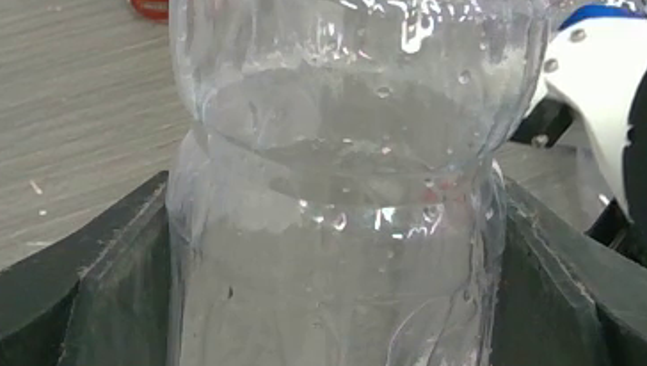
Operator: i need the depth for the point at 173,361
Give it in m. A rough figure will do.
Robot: Somewhere near 0.12 m.
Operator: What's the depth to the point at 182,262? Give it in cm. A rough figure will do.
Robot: Somewhere near 12 cm.
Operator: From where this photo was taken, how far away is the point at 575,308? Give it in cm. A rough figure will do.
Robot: Somewhere near 8 cm.
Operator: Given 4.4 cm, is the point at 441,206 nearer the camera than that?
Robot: nope
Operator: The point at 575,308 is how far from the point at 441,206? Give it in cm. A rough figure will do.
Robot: Around 3 cm, point to point.
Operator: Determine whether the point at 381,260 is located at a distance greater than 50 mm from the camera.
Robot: yep
